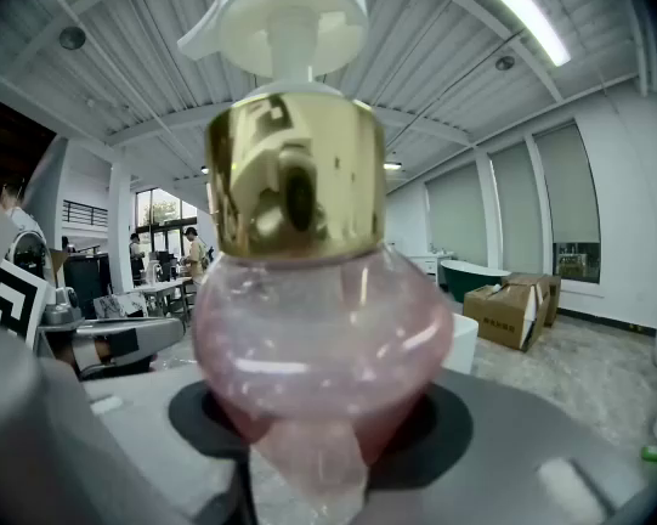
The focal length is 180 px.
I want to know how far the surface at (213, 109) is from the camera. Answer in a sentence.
Its depth is about 1.53 m.
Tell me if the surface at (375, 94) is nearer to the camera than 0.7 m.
No.
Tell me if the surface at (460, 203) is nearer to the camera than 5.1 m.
Yes.
